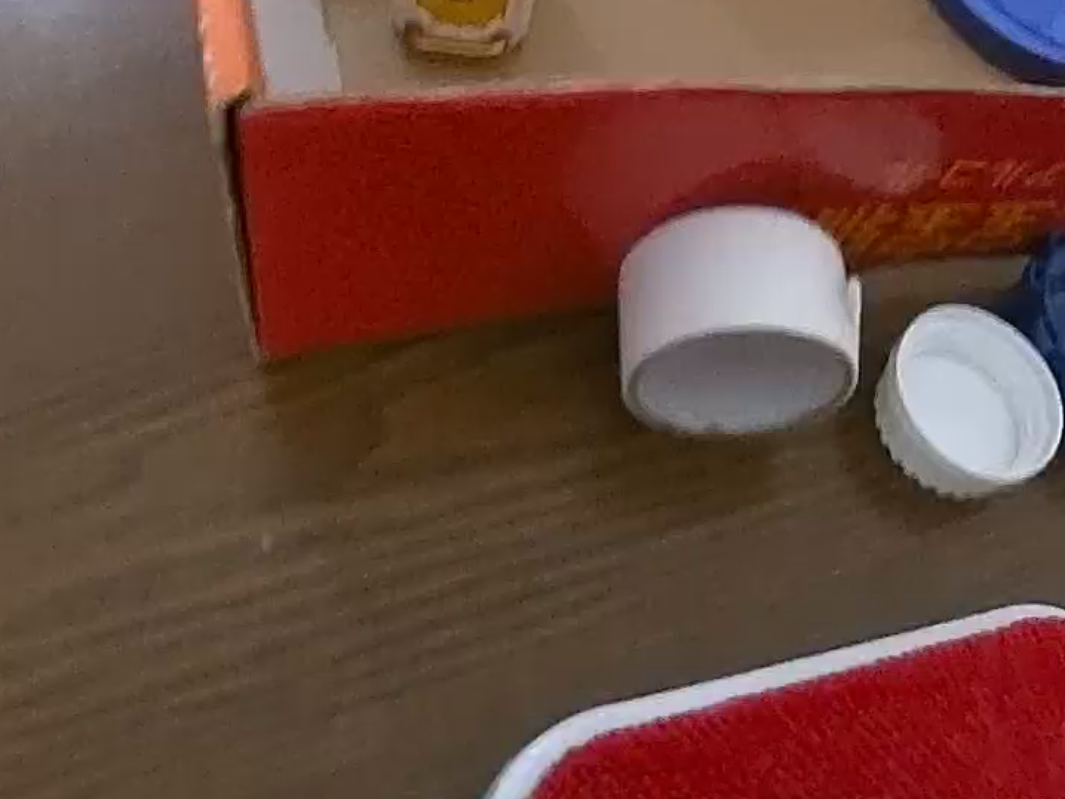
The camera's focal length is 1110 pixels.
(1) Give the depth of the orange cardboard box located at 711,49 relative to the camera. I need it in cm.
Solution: It's 26.1 centimetres away.
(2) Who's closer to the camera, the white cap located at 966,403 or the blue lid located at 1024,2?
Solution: That's the white cap.
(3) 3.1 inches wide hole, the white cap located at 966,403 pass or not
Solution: Yes.
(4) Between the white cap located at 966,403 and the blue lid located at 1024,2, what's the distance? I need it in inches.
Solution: roughly 6.1 inches
